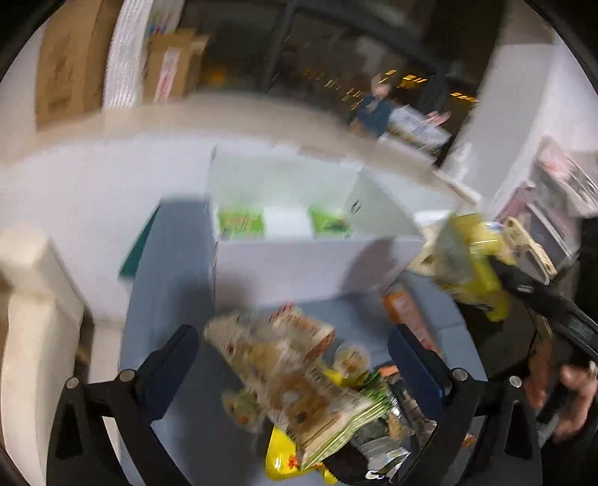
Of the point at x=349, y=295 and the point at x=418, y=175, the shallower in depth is the point at x=349, y=295.
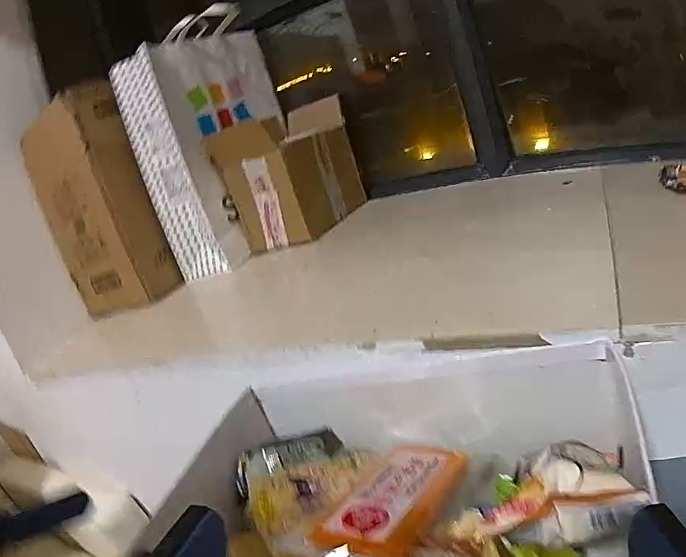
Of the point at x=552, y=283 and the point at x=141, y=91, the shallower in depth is the point at x=552, y=283.
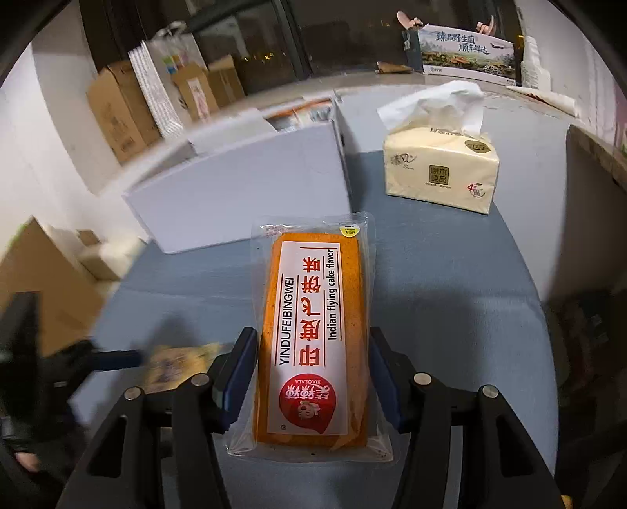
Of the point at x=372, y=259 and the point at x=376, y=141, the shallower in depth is the point at x=372, y=259.
